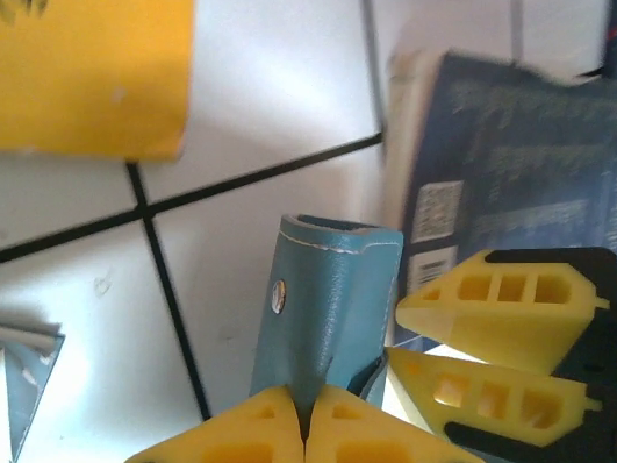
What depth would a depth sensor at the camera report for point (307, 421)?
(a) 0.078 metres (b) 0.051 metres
a

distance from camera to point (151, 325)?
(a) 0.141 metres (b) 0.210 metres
a

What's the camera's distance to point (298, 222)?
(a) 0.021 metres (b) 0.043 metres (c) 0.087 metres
c

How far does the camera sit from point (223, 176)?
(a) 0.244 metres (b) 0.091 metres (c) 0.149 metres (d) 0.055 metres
c

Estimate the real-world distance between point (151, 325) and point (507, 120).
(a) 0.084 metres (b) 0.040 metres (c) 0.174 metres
c

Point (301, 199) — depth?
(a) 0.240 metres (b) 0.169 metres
b

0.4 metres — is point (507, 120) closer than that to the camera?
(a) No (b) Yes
b

